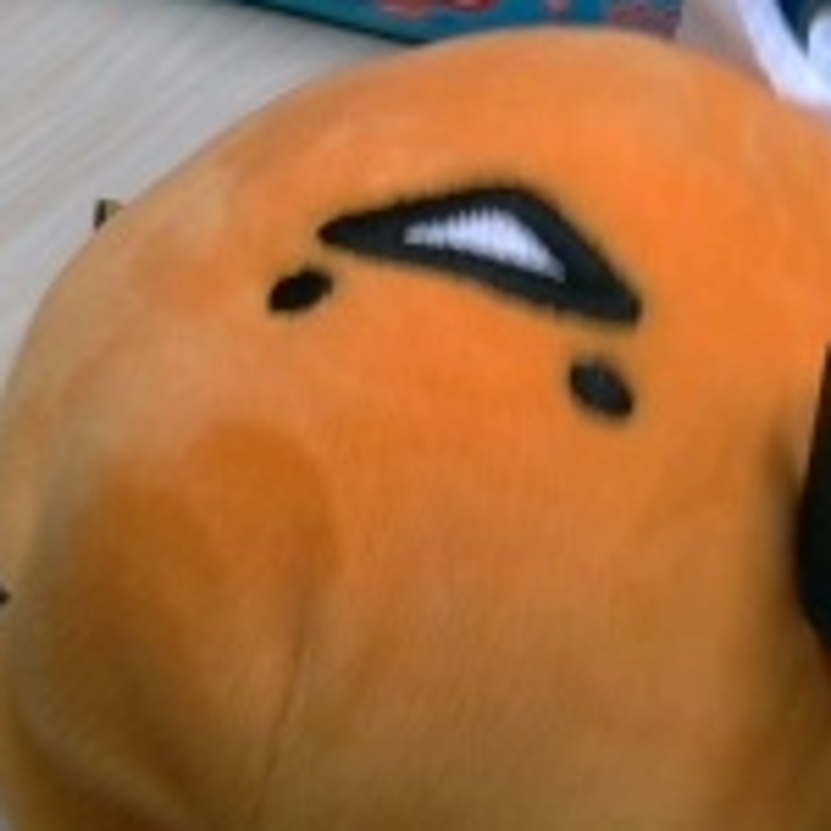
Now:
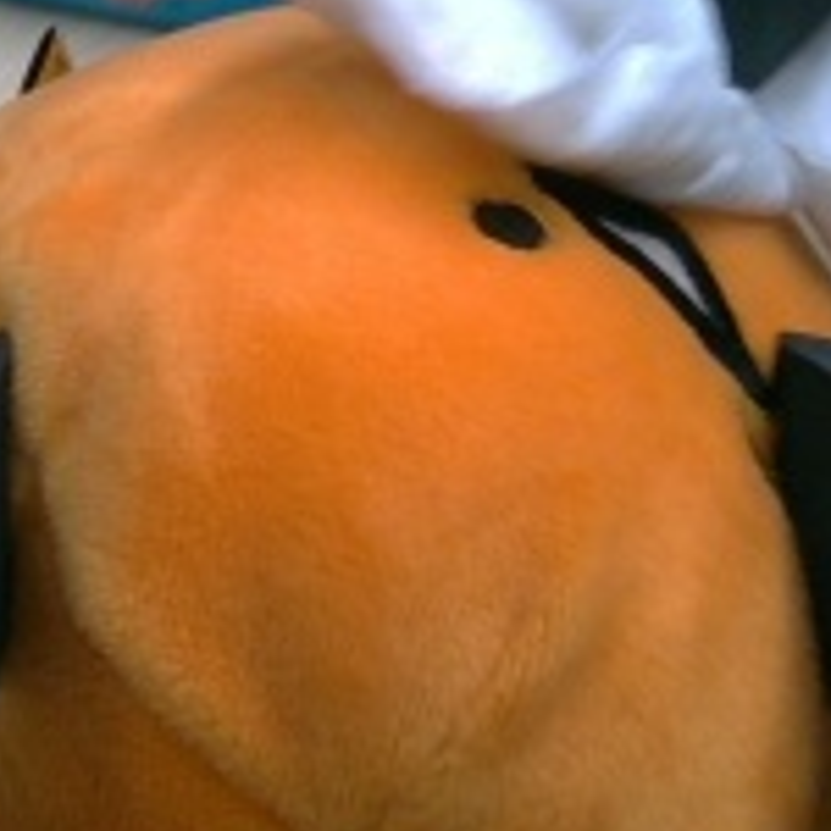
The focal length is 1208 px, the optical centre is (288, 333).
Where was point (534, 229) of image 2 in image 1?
moved
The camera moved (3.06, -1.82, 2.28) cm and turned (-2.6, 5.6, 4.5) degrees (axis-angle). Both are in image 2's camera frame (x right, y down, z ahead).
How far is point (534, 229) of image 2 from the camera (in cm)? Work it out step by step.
Match in image 1: it moved, so can't triangulate
Estimated depth: about 10.0 cm
